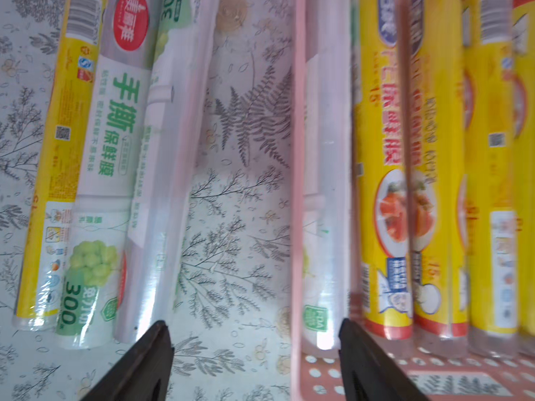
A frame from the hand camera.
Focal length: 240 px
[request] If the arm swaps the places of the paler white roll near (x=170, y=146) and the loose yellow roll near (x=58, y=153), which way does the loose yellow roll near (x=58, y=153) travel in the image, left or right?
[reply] Right.
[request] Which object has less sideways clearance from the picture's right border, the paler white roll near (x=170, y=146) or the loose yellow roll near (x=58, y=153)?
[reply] The paler white roll.
